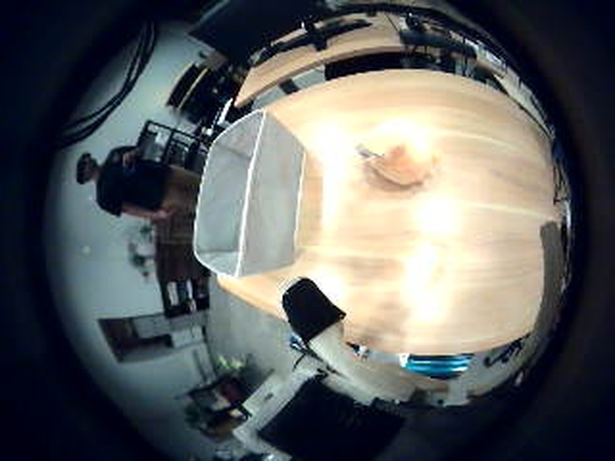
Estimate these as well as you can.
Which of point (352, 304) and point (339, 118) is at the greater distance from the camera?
point (339, 118)
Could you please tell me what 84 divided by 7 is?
84 divided by 7 is 12.
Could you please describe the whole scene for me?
A wide fisheye view shows a light wooden table with a grey open bin on it and a small brownish object lying nearby. A person in dark clothing stands off to the left, in a room with pale walls and some furniture. A dark and pale mechanical-looking part reaches in from the bottom of the view.
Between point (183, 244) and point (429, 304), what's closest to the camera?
point (429, 304)
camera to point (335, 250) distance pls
305 mm
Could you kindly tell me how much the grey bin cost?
I can't tell from the photo.
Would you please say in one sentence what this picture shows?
It shows a fisheye view of a wooden table with a grey open bin on it, in a room where a person is standing.
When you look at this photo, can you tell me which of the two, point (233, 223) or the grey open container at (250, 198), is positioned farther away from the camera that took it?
point (233, 223)
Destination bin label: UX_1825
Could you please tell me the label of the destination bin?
UX_1825
